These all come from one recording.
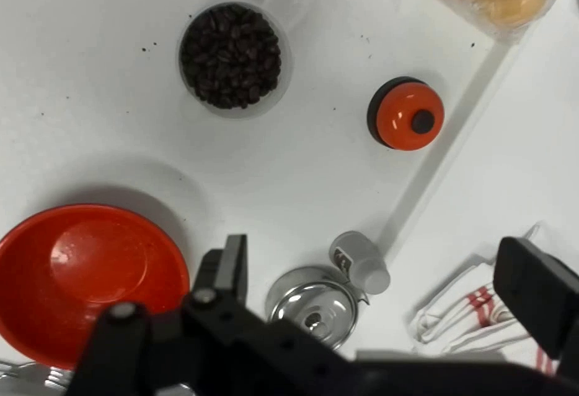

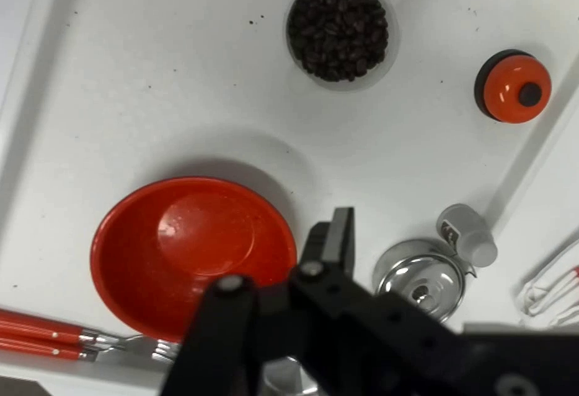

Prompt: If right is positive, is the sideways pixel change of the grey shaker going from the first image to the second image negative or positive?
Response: positive

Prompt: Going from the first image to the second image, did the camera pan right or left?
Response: left

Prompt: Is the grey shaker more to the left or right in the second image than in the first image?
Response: right

